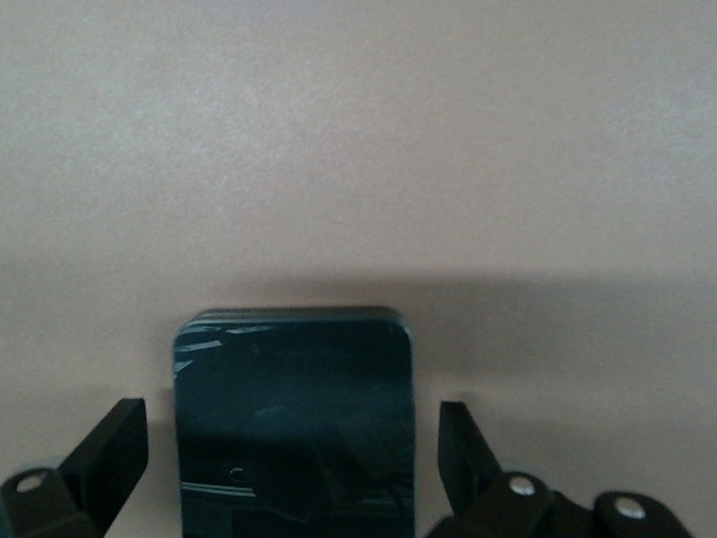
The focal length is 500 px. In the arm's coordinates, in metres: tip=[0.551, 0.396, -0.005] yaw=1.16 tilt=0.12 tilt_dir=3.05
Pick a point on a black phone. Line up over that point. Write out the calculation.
Black phone: at (291, 411)
Spot straight below the gripper: (297, 413)
Error right in the image: about -0.001 m
Error up in the image: about 0.005 m
Image right, in the arm's axes = (cos(yaw), sin(yaw)) = (cos(1.16), sin(1.16)) = (0.399, 0.917)
Image up, in the arm's axes = (-sin(yaw), cos(yaw)) = (-0.917, 0.399)
Move = error right * image right + error up * image up = -0.001 * (0.399, 0.917) + 0.005 * (-0.917, 0.399) = (-0.005, 0.001) m
Goal = tip + move = (0.551, 0.396) + (-0.005, 0.001) = (0.546, 0.397) m
Length of the move = sqrt((-0.005)^2 + 0.001^2) = 0.005 m
Lined up to begin with (within 0.02 m)? 0.005 < 0.02, so yes
